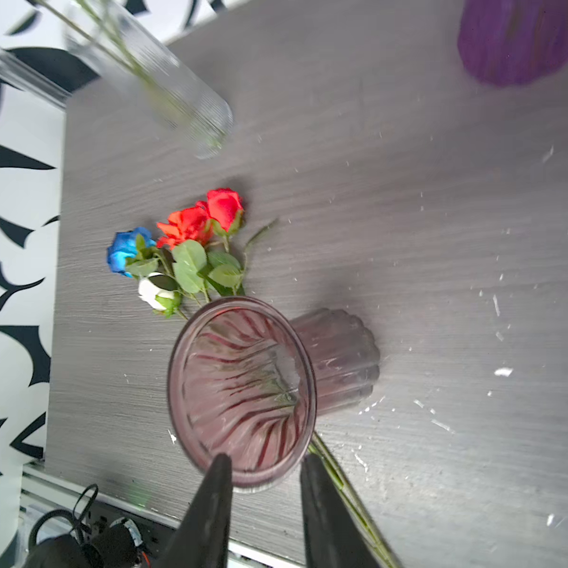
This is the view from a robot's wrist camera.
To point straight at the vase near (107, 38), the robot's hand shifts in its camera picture up.
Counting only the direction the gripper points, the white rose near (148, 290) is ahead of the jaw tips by 34.4 cm.
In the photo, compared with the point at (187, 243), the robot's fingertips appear lower.
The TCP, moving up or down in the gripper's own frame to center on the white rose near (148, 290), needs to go 12.2 cm down.
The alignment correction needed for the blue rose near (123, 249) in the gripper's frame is 21.1 cm left and 7.8 cm down.
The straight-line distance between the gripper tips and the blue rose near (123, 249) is 44.6 cm.
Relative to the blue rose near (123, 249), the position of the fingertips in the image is lower.
